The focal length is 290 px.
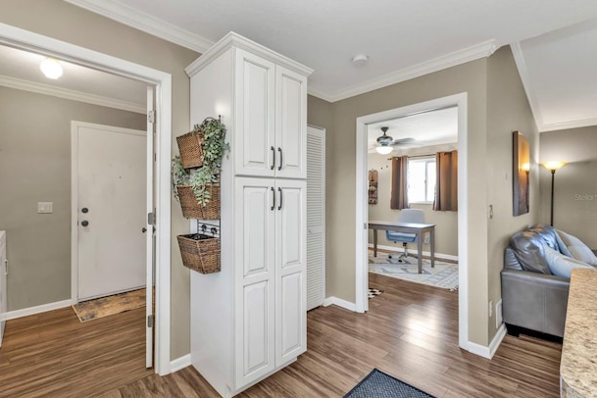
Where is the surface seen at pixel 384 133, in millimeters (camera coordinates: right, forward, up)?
(1549, 5139, 1174)

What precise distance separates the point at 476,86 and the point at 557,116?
3.35 metres

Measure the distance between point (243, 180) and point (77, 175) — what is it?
8.67ft

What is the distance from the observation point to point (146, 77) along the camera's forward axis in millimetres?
1951

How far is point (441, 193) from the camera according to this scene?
6035 mm

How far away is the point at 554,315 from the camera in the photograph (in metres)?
2.42

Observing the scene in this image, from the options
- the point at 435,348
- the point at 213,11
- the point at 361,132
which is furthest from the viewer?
the point at 361,132

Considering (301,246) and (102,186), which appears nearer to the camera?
(301,246)

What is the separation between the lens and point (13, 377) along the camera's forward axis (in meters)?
1.97

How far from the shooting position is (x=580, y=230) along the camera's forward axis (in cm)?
452

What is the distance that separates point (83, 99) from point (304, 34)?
9.18 feet

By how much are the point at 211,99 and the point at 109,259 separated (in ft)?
8.94

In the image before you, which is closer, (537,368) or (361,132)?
(537,368)

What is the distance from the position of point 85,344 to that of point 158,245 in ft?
4.24

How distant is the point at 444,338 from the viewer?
2595 millimetres

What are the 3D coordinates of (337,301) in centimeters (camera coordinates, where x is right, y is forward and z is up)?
(46, 336, -120)

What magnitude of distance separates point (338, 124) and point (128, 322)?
307cm

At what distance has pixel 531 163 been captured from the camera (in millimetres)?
4042

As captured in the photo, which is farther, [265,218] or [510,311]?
[510,311]

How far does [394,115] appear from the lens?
9.26ft

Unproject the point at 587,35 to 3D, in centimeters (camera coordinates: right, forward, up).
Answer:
(253, 251, 143)

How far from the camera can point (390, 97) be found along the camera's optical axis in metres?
2.85

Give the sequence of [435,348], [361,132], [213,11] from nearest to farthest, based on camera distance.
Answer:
[213,11] < [435,348] < [361,132]
